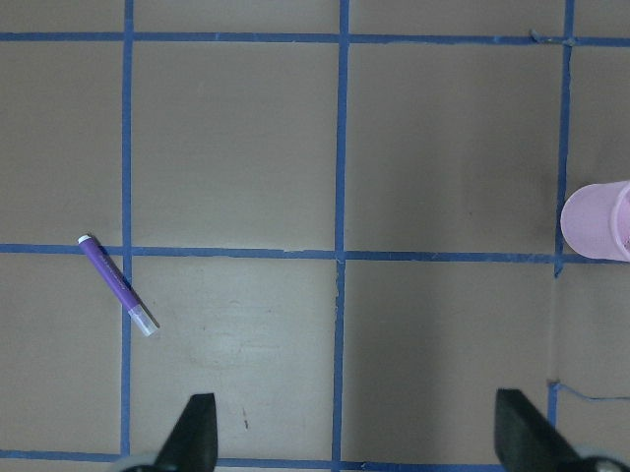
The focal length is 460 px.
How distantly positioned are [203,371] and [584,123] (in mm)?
508

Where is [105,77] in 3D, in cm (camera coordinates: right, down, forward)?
(-23.9, -18.1, 51.3)

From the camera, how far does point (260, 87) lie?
1.672 ft

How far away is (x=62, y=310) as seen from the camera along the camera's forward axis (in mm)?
523

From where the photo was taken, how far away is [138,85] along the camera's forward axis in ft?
1.683

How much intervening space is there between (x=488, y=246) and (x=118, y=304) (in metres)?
0.423

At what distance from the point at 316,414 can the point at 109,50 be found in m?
0.473

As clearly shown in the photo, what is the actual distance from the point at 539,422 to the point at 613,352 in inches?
18.85

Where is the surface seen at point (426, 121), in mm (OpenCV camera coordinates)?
(121, -129, 506)

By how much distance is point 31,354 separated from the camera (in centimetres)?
52.6

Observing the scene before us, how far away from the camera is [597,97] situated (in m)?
0.500

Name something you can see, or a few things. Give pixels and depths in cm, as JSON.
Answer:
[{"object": "purple pen", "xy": [112, 279], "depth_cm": 51.5}]

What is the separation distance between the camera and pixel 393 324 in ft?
1.687

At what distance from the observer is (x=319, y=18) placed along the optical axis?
1.658ft

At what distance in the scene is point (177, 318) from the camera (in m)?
0.520
